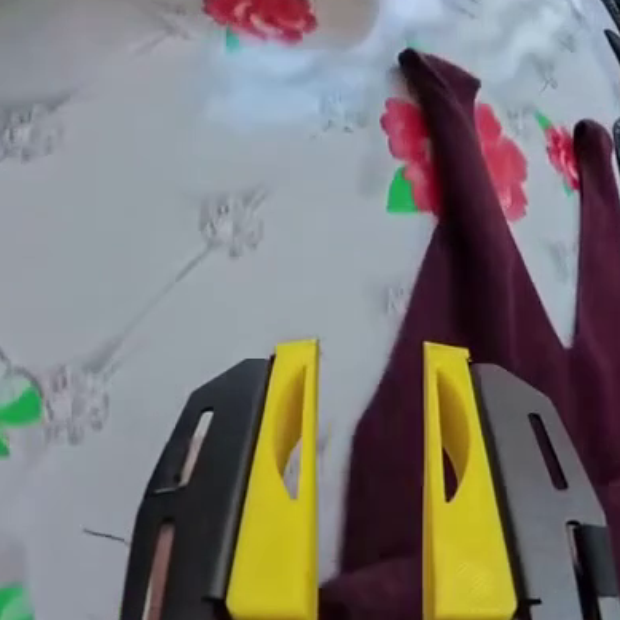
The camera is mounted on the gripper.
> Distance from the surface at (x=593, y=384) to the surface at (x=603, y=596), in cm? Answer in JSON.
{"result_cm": 28.1}
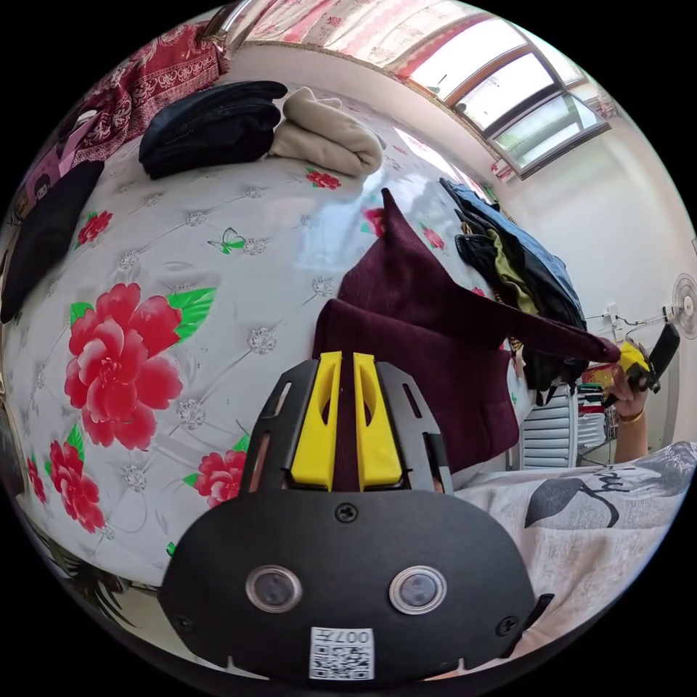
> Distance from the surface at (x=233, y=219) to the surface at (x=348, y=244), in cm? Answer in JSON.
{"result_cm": 17.7}
